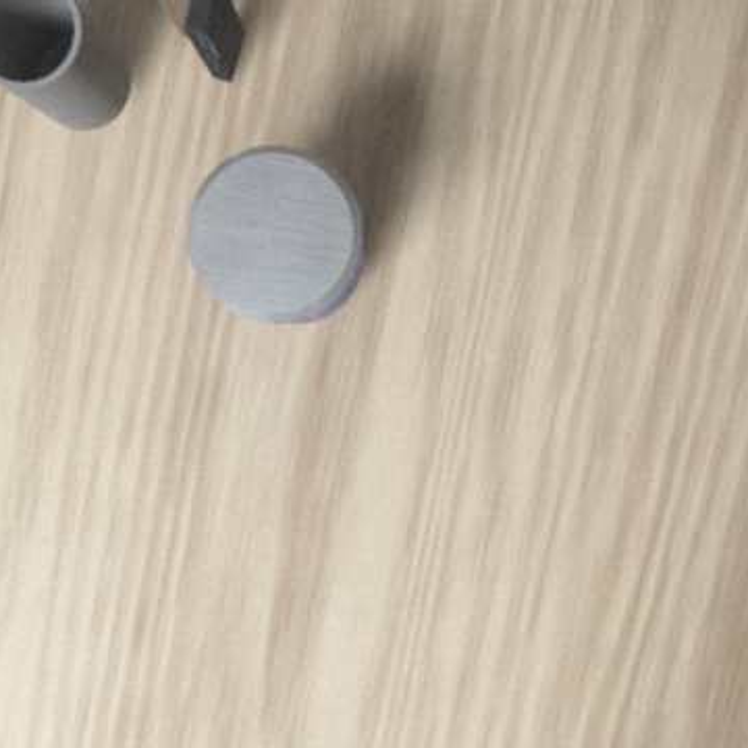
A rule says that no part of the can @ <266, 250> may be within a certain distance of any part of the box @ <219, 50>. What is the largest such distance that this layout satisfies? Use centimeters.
6 centimeters

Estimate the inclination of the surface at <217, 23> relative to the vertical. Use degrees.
2 degrees

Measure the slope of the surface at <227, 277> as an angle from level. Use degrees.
0 degrees

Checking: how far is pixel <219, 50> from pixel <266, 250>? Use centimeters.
13 centimeters

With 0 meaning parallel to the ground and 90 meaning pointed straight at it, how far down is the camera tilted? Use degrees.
87 degrees

